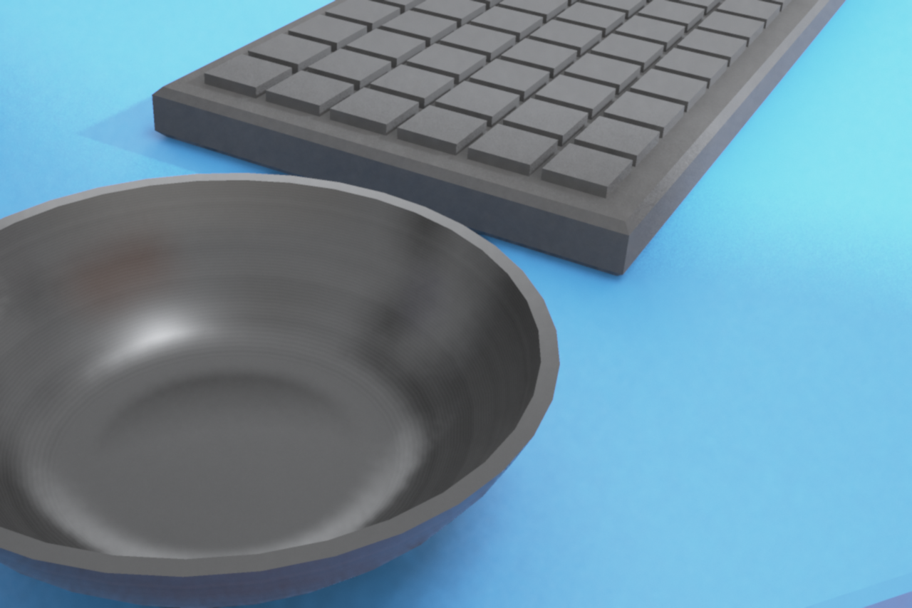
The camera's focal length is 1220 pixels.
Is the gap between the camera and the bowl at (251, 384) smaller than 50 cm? yes
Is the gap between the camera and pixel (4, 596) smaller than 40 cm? yes
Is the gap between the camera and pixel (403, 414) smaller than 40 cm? yes
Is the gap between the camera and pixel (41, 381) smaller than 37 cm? yes
